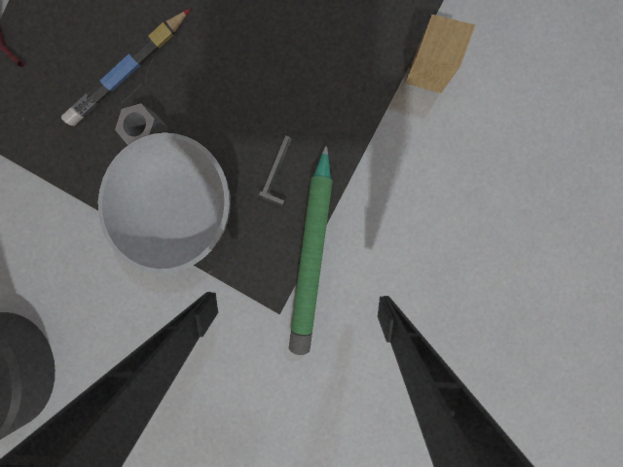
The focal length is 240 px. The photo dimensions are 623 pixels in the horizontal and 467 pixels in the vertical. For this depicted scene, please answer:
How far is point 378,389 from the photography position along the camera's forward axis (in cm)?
15.5

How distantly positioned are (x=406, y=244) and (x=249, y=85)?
6.06 inches

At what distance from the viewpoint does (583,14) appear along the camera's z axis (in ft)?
0.480

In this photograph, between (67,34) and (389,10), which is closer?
(389,10)

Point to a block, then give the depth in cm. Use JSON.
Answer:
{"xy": [439, 53], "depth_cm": 13.0}

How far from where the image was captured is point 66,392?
0.586 feet

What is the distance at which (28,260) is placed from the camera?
184 mm

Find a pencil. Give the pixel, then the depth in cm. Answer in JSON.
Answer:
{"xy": [124, 69], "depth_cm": 16.9}

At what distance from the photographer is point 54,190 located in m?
0.183

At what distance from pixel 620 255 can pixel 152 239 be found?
11.66 inches

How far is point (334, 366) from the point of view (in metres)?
0.158

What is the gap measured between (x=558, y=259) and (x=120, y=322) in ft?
0.980

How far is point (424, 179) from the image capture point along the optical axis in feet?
0.506

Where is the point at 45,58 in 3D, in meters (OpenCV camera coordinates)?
(-0.207, -0.136, 0.184)

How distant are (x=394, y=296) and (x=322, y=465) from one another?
0.403 feet

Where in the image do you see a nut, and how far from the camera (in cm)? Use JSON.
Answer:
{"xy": [135, 123], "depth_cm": 16.9}

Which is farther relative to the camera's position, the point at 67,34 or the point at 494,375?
the point at 67,34

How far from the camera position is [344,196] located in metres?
0.159

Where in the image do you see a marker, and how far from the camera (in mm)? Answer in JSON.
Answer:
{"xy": [311, 258], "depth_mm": 145}

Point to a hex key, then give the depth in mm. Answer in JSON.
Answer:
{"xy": [274, 173], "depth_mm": 158}

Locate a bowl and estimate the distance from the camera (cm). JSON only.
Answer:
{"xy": [164, 203], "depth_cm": 16.7}

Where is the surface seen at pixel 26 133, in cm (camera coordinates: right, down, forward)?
(-22.2, -7.8, 18.4)
